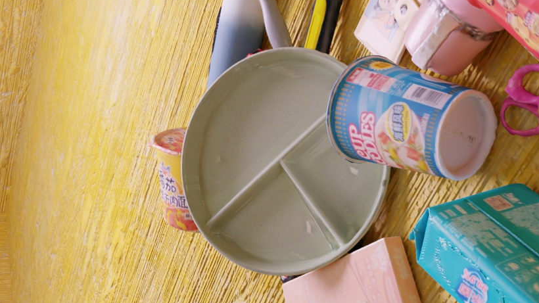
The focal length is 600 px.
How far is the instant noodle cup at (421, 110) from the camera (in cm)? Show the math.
Opposite edges: (330, 94), (490, 151)
Actual size ~ 13.9 cm
Apparent size = sqrt((490 - 330)**2 + (151 - 94)**2) = 170 px
Distance = focal length * actual size / apparent size = 600 * 13.9 / 170 = 49.1 cm
